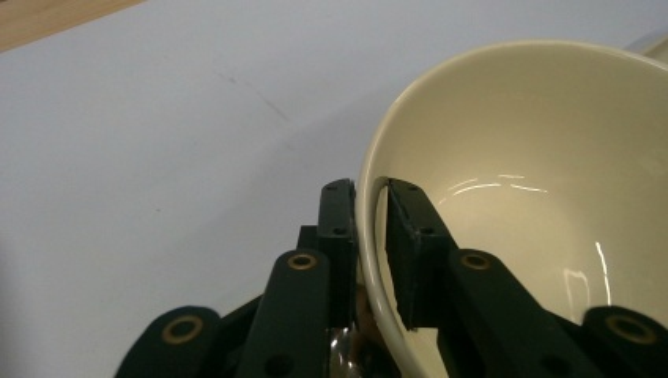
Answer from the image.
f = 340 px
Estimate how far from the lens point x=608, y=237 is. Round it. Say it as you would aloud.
Eleven centimetres.

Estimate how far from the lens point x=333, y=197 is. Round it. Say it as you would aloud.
Nine centimetres.

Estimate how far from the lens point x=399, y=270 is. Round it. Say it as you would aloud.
Eight centimetres.

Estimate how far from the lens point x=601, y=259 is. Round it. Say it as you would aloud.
Eleven centimetres.

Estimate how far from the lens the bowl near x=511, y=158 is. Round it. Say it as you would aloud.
Twelve centimetres.

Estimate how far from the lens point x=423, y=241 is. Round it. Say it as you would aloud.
Seven centimetres.

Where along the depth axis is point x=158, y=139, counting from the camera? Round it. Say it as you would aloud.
Seventeen centimetres.

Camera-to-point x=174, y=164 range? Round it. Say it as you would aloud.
Seventeen centimetres.

